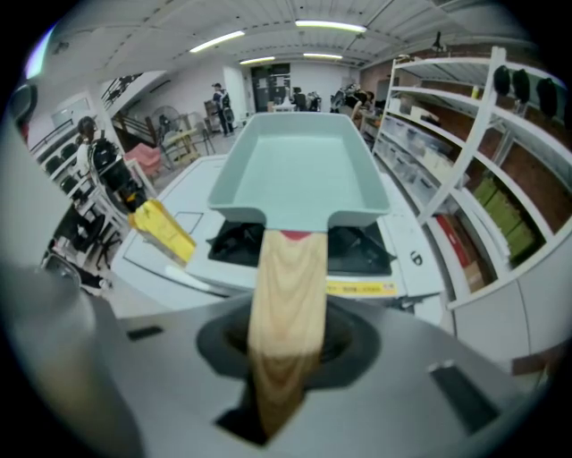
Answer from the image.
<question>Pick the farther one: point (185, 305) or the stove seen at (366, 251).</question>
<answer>point (185, 305)</answer>
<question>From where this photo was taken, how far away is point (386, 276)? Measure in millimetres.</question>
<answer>122</answer>
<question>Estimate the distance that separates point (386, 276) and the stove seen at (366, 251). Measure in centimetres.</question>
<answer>3.5</answer>
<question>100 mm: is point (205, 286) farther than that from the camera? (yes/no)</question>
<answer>Yes</answer>
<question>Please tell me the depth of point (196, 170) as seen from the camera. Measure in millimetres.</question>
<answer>478</answer>
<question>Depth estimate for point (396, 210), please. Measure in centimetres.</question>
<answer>18.6</answer>
